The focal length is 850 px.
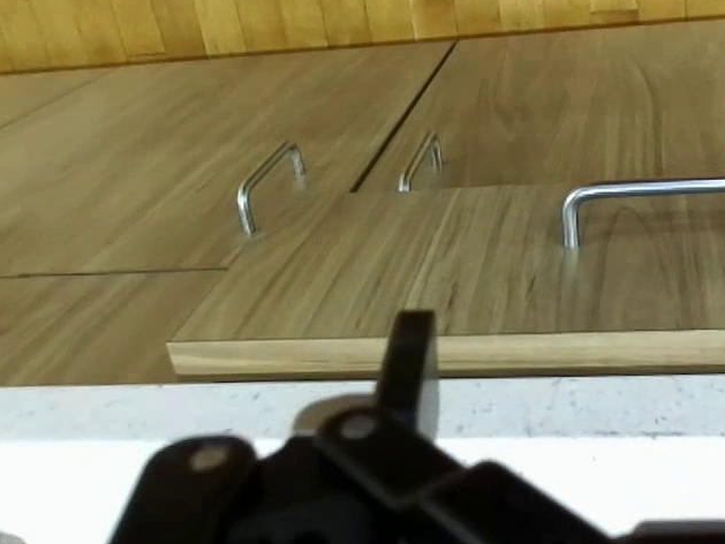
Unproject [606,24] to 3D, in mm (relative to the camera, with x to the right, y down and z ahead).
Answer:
(305, -311, 1021)

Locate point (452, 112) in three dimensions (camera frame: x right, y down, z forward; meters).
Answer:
(0.080, -0.141, 0.739)

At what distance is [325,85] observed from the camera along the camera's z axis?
0.896m

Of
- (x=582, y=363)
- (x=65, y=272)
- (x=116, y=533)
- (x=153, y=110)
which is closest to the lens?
(x=116, y=533)

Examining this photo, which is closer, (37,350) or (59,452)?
(59,452)

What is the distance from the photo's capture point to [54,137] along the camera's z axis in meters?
0.865

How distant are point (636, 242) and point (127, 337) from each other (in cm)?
26.8

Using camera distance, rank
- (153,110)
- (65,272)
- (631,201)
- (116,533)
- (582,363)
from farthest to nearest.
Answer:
(153,110)
(65,272)
(631,201)
(582,363)
(116,533)

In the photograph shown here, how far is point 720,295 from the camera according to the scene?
32.7 centimetres

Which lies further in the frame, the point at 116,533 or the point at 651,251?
the point at 651,251

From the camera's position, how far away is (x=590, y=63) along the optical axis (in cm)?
81.0

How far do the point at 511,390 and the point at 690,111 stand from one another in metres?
0.429

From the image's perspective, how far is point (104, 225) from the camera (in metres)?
0.629

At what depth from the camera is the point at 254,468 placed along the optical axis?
0.373 ft

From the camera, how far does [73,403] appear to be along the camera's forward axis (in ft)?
1.181

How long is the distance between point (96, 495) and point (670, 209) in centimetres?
28.3

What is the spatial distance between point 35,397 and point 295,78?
0.639 metres

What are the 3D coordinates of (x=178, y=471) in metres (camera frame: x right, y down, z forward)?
(-0.022, 0.025, 0.111)

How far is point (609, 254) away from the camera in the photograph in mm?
372

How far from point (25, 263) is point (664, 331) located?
1.420 feet

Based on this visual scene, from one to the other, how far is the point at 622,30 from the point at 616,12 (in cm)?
11.0

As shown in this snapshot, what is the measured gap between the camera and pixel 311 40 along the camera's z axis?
3.743 feet

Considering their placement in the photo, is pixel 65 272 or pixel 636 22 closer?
pixel 65 272
